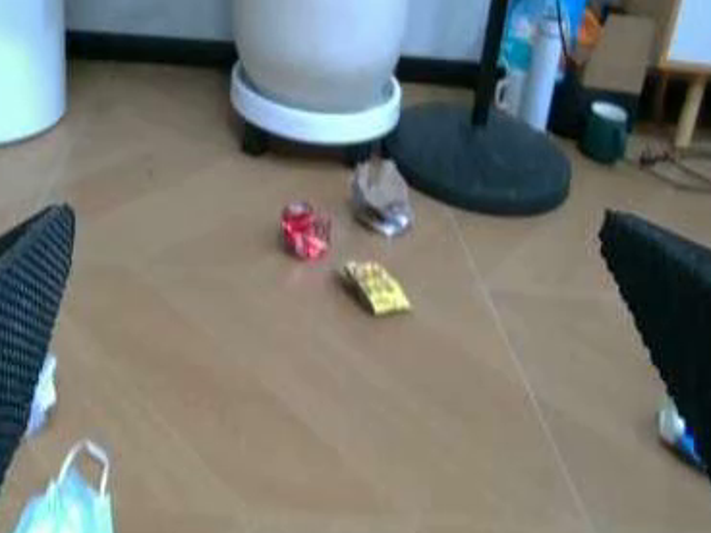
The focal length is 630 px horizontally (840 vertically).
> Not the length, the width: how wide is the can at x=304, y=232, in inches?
about 4 inches
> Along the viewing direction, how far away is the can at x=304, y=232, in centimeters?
about 109 centimeters
